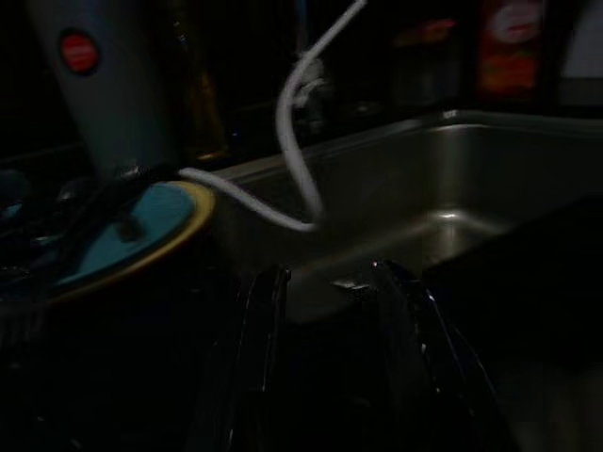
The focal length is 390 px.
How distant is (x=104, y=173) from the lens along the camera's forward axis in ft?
1.589

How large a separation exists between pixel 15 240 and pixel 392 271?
0.945 ft

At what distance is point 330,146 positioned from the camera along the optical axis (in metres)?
0.629

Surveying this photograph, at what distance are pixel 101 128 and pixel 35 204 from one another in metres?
0.144

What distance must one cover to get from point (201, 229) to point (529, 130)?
21.90 inches

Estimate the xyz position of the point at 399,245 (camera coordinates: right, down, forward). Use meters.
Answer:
(0.179, 0.045, 0.693)

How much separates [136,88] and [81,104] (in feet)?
0.212

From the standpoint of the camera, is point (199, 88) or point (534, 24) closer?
point (199, 88)

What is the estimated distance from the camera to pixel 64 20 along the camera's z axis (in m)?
0.404

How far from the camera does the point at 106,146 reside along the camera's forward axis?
463mm

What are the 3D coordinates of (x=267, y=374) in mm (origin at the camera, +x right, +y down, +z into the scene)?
(-6, 28, 69)

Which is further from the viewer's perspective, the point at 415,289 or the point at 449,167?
the point at 449,167

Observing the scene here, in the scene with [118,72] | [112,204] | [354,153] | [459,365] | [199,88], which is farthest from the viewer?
[354,153]

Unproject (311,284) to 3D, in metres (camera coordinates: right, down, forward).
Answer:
(0.016, 0.105, 0.619)

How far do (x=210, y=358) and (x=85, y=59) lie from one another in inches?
17.99

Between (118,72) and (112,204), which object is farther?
(118,72)

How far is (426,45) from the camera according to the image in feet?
2.230

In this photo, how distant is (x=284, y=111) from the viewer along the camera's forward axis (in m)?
0.450

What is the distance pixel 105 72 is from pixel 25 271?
283 millimetres

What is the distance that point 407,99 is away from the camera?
736mm

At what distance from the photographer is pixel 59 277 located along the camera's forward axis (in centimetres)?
22.0

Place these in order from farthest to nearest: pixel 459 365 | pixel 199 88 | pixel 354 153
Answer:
pixel 354 153 > pixel 199 88 > pixel 459 365

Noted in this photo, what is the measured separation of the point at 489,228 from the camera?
0.668 metres
